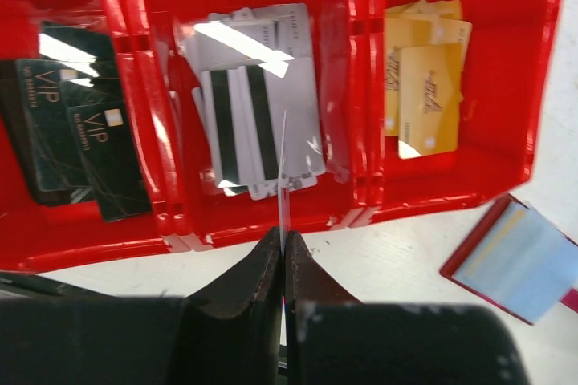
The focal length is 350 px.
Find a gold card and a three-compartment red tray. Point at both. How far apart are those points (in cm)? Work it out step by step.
Gold card: pixel (430, 74), depth: about 26.8 cm
Three-compartment red tray: pixel (22, 236), depth: about 23.7 cm
Gap across the image: about 31.8 cm
Depth gap = 26.8 - 23.7 = 3.1 cm
Straight-line distance = sqrt(gap across the image^2 + depth gap^2) = sqrt(31.8^2 + 3.1^2) = 32.0 cm
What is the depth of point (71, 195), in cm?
25.1
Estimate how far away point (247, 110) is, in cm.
25.0
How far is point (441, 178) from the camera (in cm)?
30.0
